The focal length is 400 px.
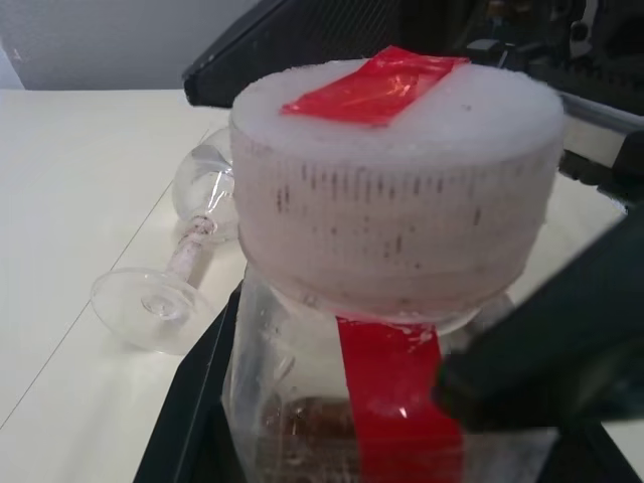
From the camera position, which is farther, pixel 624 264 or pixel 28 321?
pixel 28 321

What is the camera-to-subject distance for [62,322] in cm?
25.5

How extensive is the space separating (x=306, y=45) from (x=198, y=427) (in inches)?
2.69

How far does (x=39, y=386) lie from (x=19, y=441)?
30 mm

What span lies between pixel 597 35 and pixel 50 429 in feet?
0.886

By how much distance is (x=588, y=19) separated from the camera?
0.279ft

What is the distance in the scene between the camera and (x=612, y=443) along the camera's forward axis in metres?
0.061

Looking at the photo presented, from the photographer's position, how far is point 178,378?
0.209 ft

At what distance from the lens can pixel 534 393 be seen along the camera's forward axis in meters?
0.056

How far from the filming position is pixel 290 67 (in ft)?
0.249

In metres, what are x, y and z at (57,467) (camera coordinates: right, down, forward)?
(-0.126, 0.107, 0.188)

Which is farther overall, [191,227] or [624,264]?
[191,227]

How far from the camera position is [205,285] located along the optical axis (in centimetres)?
27.8

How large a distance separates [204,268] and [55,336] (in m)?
0.101

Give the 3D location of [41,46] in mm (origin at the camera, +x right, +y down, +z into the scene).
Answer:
(-418, -297, 586)

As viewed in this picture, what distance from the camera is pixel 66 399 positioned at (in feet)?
0.704

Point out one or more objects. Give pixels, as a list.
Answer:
- wine glass [190, 263]

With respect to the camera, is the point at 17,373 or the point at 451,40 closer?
the point at 451,40
